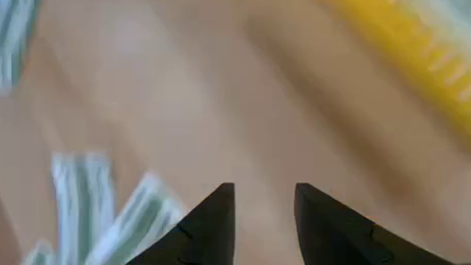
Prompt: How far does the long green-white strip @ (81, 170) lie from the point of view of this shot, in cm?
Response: 19.3 cm

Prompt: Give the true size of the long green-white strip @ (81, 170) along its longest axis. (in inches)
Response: 2.3 in

